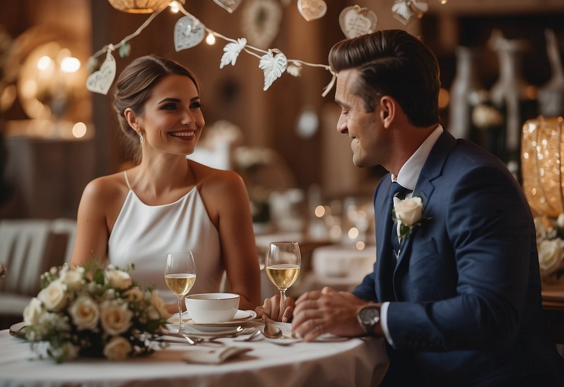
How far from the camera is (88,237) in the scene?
276 cm

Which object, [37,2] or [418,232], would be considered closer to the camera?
[418,232]

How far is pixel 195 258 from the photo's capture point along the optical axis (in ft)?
9.13

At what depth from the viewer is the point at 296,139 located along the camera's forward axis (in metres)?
9.69

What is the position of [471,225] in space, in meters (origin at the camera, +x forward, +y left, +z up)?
(1.87, -0.49, -0.08)

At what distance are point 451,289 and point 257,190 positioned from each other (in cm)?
388

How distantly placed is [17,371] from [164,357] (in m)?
0.34

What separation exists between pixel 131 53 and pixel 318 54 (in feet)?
12.5

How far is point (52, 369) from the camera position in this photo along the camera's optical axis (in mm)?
1598

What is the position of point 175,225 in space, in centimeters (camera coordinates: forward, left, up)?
(284, 43, -13)

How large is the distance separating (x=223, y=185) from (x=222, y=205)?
0.08 meters

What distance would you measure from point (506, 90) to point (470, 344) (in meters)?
6.69

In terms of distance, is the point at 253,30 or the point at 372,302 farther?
the point at 253,30

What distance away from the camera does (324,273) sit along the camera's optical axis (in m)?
4.29

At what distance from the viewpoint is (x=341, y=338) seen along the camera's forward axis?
191 centimetres

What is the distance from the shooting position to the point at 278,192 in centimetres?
781

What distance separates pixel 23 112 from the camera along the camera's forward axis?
8.03 metres

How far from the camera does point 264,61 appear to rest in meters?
2.51

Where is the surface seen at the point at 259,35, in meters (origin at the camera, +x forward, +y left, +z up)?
(9.05, 0.29, 1.98)

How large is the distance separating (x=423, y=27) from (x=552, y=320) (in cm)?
773

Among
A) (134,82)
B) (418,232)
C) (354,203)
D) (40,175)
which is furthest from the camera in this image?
(40,175)

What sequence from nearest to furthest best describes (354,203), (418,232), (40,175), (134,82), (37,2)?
(418,232), (134,82), (354,203), (40,175), (37,2)

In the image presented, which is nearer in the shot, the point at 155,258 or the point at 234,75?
the point at 155,258
